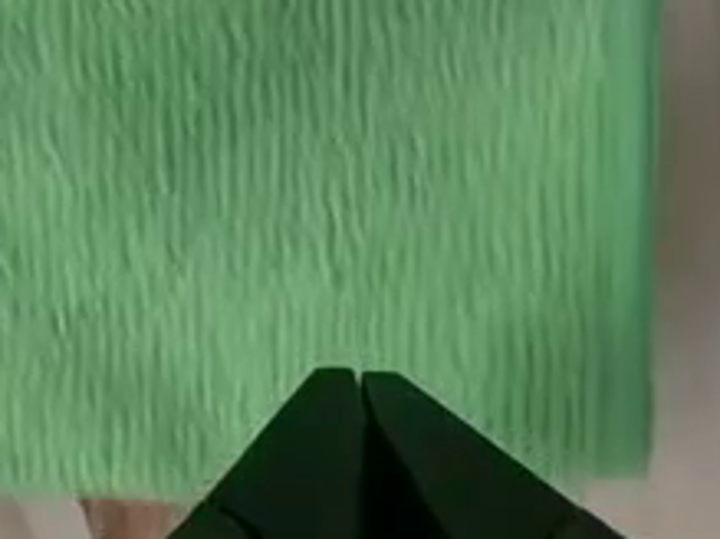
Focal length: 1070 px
I need the actual distance from the spot at column 343, row 415 to the spot at column 235, row 100, not the on-screen one. Answer: 45 mm
which one closer to camera, the spot at column 320, row 126 or the spot at column 343, row 415? Answer: the spot at column 343, row 415
What's the camera depth reading for the spot at column 596, row 366? Answer: 127 mm
